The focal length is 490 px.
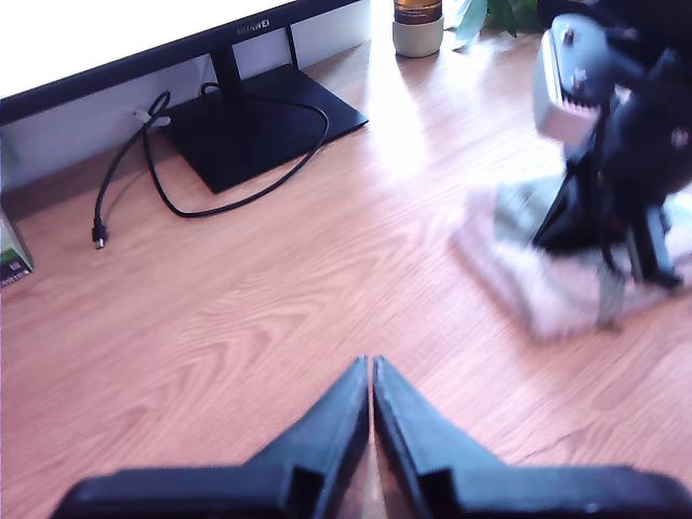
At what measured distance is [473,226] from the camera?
1.306ft

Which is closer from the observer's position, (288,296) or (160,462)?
(160,462)

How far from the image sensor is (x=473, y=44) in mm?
618

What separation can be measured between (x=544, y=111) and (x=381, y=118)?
11.13 inches

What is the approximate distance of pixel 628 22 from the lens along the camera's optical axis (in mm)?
231

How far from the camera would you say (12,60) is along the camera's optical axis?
34.6cm

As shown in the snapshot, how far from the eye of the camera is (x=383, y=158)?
18.67 inches

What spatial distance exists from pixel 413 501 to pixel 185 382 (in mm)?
274

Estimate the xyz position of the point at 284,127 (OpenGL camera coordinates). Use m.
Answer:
(-0.072, 0.144, -0.511)

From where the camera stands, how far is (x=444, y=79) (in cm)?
56.6

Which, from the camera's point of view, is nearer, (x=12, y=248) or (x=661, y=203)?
(x=661, y=203)

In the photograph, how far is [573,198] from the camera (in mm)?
317

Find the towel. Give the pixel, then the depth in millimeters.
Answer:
[508,276], 359 millimeters

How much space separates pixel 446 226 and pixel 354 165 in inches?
4.74

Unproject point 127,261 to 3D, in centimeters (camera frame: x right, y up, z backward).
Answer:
(-18.7, 0.4, -40.6)

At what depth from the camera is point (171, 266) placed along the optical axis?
1.304 ft

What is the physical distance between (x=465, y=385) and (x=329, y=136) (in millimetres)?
298

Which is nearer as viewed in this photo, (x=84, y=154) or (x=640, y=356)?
(x=640, y=356)
